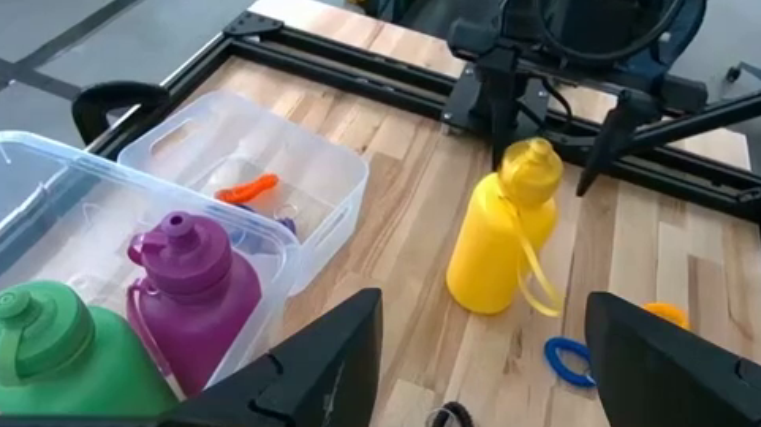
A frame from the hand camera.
> After a horizontal flip of the image, would the cap at (32, 324) sit on the left side of the purple bottle at (193, 299)?
No.
> Which half of the photo, right or left, would you crop off to get rid of the cap at (32, 324)?
Left.
> In standard image coordinates, is the x value of the purple bottle at (193, 299) less than half the image width?
Yes.
